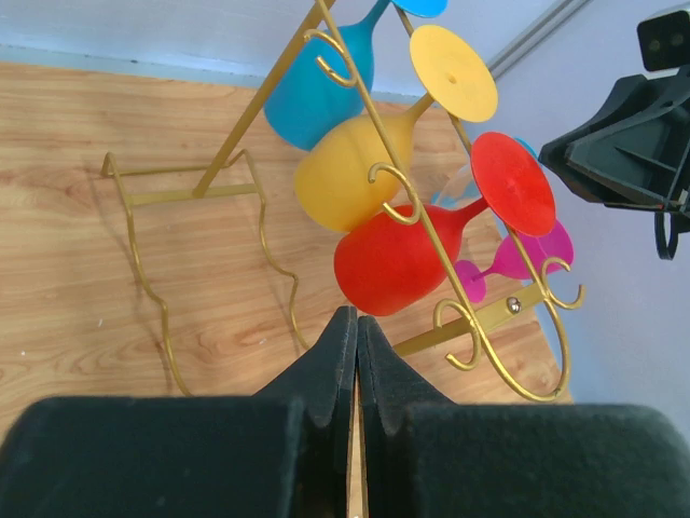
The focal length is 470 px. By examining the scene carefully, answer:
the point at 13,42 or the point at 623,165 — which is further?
the point at 13,42

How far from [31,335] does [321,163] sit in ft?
0.96

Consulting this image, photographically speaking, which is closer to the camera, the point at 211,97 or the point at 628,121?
the point at 628,121

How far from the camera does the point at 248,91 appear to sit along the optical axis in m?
0.66

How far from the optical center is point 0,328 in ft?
1.31

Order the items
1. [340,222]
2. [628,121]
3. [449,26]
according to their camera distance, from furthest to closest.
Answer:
[449,26], [340,222], [628,121]

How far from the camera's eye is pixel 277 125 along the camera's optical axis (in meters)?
0.41

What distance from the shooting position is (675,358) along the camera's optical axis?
719mm

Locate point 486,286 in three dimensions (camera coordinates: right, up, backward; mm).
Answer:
(239, -46, -777)

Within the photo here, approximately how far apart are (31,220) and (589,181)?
0.49m

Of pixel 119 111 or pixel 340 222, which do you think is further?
pixel 119 111

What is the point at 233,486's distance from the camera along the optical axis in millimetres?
30

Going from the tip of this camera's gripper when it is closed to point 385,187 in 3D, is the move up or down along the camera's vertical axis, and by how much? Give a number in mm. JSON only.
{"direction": "up", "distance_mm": 76}

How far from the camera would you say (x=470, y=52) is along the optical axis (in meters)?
0.32

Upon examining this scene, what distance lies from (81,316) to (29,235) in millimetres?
90

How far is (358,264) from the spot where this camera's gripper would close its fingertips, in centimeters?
22.8

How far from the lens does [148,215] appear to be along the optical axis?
50.7 centimetres

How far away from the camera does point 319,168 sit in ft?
1.22

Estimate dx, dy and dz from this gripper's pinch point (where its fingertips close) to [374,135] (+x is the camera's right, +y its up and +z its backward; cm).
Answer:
(1.9, 11.4, -20.5)

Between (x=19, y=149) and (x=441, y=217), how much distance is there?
16.42 inches

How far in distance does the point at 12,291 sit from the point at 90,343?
0.08 m

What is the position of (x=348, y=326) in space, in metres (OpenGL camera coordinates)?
(0.001, -0.018, -0.127)

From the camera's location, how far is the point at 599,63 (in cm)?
75.2

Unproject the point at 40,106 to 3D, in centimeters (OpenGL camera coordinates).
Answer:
(-31.7, 15.9, -48.9)

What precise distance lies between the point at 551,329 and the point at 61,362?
2.441ft

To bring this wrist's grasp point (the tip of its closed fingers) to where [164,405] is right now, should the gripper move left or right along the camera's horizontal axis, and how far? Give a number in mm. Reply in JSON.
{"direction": "left", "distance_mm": 17}

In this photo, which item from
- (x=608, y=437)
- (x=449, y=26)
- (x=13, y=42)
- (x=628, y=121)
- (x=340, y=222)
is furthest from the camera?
(x=449, y=26)
